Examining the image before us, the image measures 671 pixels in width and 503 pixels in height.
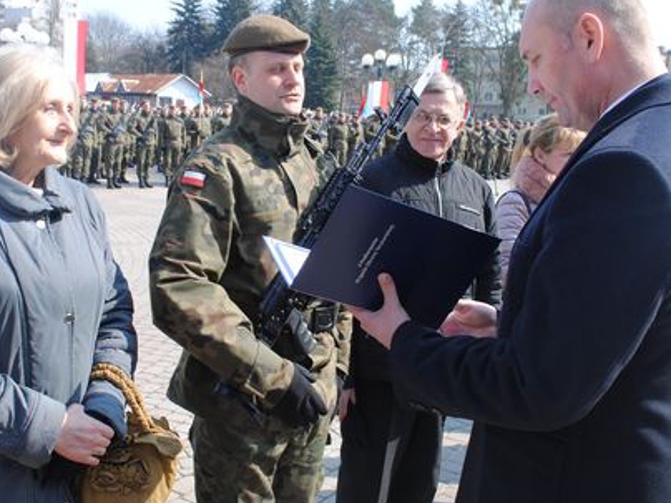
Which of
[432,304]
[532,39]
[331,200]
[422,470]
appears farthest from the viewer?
[422,470]

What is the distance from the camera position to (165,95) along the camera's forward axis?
53329 millimetres

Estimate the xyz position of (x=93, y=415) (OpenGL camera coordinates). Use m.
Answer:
(-0.67, -0.46, -2.23)

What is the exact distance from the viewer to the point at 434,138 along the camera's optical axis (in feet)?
12.4

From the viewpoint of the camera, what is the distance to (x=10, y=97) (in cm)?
217

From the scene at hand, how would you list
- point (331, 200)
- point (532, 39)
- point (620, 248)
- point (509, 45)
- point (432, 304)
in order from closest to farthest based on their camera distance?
1. point (620, 248)
2. point (532, 39)
3. point (432, 304)
4. point (331, 200)
5. point (509, 45)

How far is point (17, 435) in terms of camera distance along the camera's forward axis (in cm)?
200

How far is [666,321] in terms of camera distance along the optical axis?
1.67 meters

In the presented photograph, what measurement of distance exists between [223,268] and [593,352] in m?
1.37

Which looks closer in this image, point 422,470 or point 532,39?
point 532,39

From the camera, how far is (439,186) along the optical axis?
12.6ft

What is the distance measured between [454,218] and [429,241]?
172 centimetres

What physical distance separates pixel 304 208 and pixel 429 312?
2.84 ft

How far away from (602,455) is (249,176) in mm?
1468

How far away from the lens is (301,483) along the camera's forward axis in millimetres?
2950

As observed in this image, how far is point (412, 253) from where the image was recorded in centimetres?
213

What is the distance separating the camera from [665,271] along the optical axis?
1.58 metres

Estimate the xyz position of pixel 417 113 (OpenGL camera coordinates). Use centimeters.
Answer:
(38, 65, -380)

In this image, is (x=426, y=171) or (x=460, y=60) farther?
(x=460, y=60)

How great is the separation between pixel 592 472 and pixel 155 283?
1398 mm

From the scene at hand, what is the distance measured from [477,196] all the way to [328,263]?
204cm

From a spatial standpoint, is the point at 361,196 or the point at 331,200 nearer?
the point at 361,196

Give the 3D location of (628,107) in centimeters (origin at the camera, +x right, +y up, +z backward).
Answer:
(63, 31, -176)
